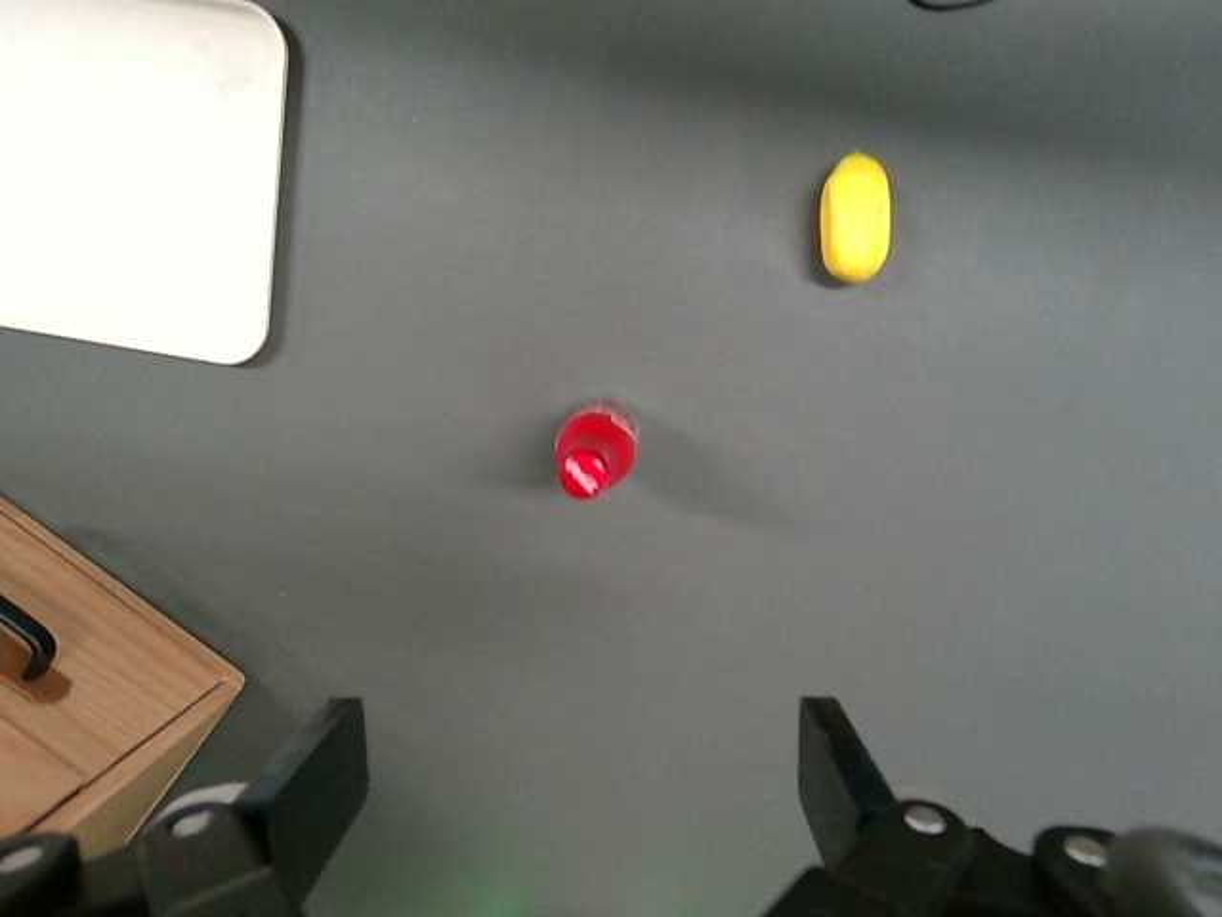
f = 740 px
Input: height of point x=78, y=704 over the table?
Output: about 12.6 cm
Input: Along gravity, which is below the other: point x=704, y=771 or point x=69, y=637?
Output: point x=704, y=771
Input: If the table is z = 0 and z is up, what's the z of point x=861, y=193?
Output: about 4.7 cm
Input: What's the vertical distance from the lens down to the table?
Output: about 58.0 cm
